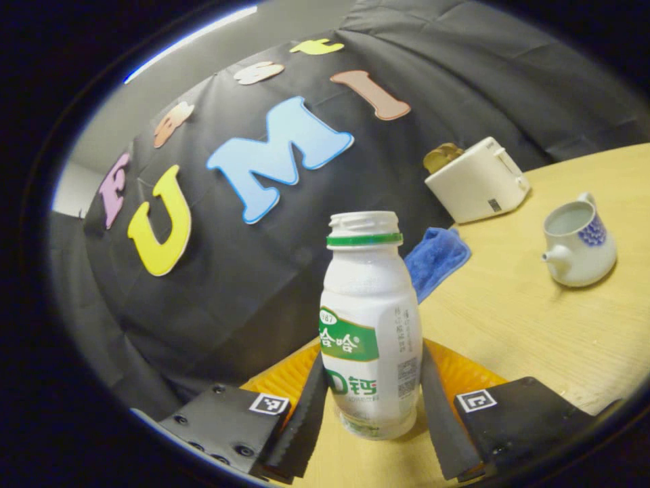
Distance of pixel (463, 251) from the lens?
Approx. 364 mm
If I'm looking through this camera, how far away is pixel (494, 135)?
Approx. 517 mm
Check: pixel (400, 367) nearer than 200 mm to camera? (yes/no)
Yes
